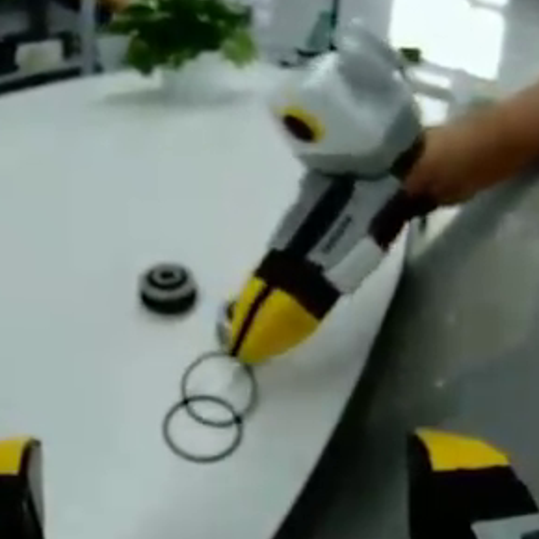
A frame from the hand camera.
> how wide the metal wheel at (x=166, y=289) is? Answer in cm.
4.0 cm
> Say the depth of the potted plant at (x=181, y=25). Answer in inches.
30.5 in
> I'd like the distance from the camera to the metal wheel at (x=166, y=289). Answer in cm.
28.1 cm
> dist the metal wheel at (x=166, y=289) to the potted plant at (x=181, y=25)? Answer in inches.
28.9 in
